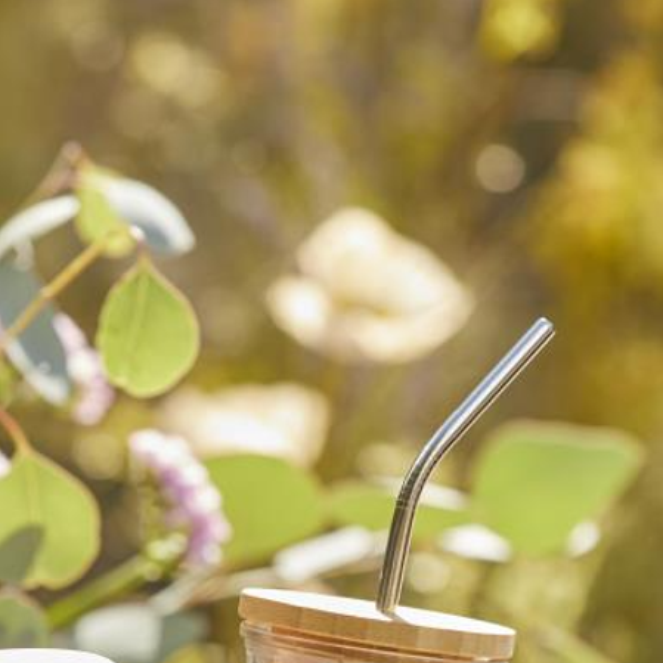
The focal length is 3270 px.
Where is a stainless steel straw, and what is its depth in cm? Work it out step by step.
Location: (440, 448)
Endpoints: (375, 601), (541, 318)
Span in the image = sqrt((541 - 375)^2 + (601 - 318)^2) = 328 px
Real span: about 9.2 cm
Distance from the camera = focal length * real span / span in the image = 3270 * 9.2 / 328 = 91.7 cm
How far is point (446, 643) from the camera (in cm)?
89.2
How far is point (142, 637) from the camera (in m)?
1.15
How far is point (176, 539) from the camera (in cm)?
111.9
